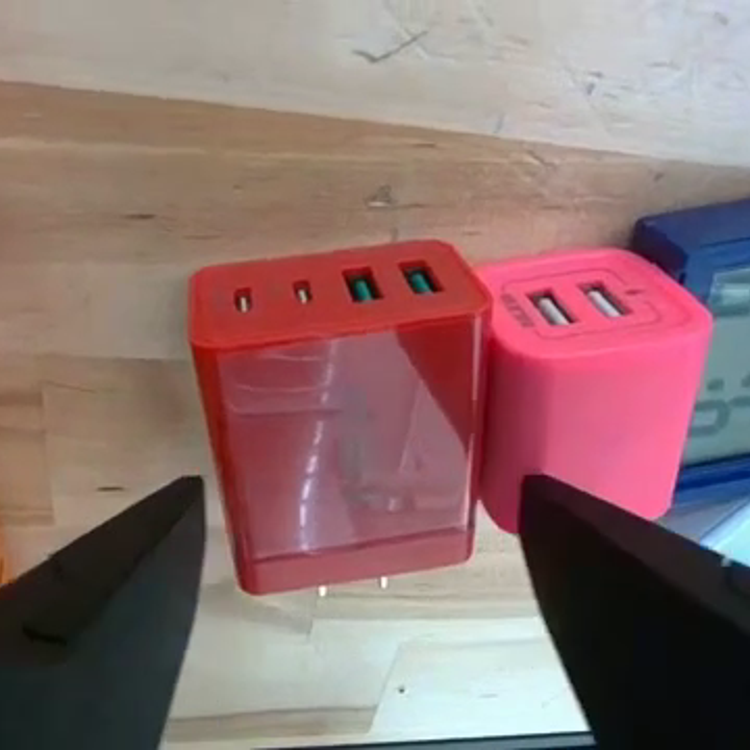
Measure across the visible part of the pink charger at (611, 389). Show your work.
Real size ≈ 3.2 cm
Edges: (486, 391), (699, 388)
Size in pixels = √((699 − 486)² + (391 − 388)²) = 213 px
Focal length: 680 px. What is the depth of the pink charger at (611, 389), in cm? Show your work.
Depth = focal length × real size / size in pixels = 680 × 3.2 / 213 = 10.2 cm
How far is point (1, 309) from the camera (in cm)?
11.1
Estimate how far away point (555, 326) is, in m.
0.10
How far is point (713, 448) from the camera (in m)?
0.14
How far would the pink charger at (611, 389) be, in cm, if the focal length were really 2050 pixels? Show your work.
Depth = focal length × real size / size in pixels = 2050 × 3.2 / 213 = 30.8 cm
